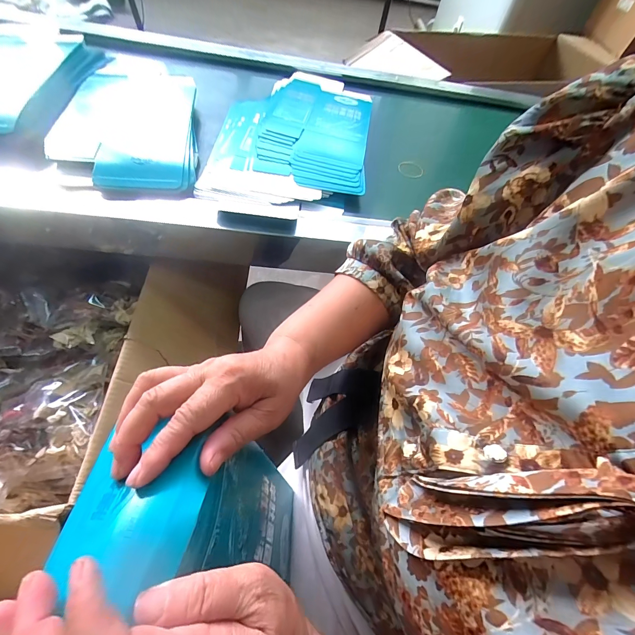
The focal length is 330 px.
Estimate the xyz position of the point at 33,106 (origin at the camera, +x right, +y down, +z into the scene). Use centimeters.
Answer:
(-48.5, -36.1, 55.9)

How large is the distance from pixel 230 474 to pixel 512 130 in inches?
11.95

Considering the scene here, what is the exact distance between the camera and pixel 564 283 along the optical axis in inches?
7.14

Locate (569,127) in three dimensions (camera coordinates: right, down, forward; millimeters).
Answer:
(152, -115, 198)

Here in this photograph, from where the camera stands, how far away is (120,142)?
78.6 centimetres

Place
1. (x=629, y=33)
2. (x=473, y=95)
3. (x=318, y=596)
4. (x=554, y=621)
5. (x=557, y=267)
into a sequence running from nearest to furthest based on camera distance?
(x=554, y=621), (x=557, y=267), (x=318, y=596), (x=473, y=95), (x=629, y=33)

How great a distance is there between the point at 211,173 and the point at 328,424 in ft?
1.533

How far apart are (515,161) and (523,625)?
256mm

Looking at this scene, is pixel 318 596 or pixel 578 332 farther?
pixel 318 596

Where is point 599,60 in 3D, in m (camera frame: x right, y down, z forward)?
(1.159, -1.058, 1.346)

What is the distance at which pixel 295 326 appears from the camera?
300 mm

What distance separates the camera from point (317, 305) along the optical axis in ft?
1.046

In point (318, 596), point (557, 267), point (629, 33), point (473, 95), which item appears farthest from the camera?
point (629, 33)

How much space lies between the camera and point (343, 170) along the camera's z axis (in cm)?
60.7

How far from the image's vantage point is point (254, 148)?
61.8 centimetres

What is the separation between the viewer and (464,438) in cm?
19.2

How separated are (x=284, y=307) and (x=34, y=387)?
1.288 feet

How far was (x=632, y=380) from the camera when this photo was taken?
146mm

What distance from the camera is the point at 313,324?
297 mm

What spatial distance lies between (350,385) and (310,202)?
0.339 meters

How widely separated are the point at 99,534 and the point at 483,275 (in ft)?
0.916

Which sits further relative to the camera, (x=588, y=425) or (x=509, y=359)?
(x=509, y=359)

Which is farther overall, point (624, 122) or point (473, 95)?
point (473, 95)
